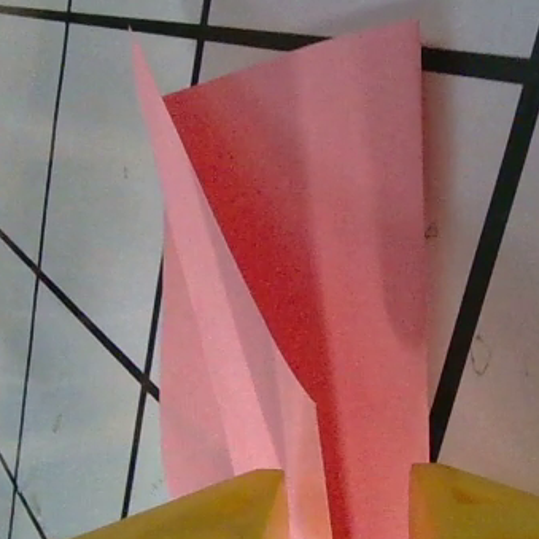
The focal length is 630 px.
Along the tool axis, the paper at (294, 356) sits beyond the tool tip by 4 cm.
The side offset from the fingertips to the paper at (294, 356) works out to 1 cm left.
